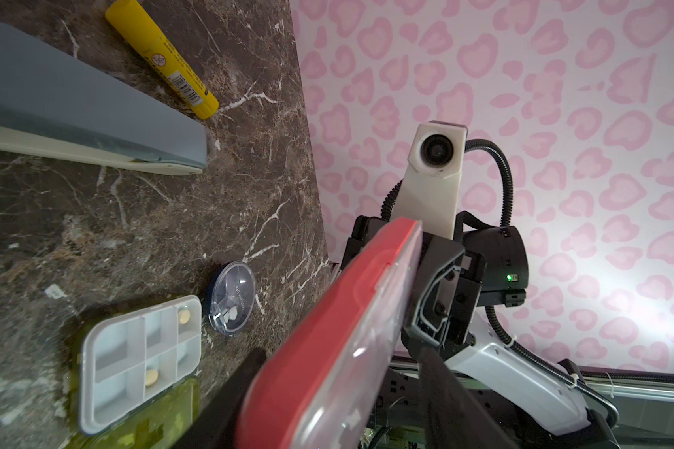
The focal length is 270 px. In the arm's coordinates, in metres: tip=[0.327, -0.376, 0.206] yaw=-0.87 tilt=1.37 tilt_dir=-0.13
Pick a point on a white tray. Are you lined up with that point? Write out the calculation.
White tray: pixel (139, 341)
Where the gripper would land if lowered vertically: (5, 336)
Offset right in the image ≈ 0.064 m
Offset up in the image ≈ -0.012 m
Image right, in the arm's axes = (cos(yaw), sin(yaw)) = (cos(-0.87), sin(-0.87)) = (0.645, -0.764)
Image up, in the arm's axes = (-sin(yaw), cos(yaw)) = (0.764, 0.645)
Move = offset right * image right + offset up * image up = 0.064 * (0.645, -0.764) + (-0.012) * (0.764, 0.645) = (0.032, -0.057) m
New position = tip + move = (0.327, -0.376) + (0.032, -0.057) = (0.359, -0.433) m
Length of the move = sqrt(0.032^2 + (-0.057)^2) = 0.065 m
Lined up (within 0.02 m)? 0.065 >= 0.02, so no
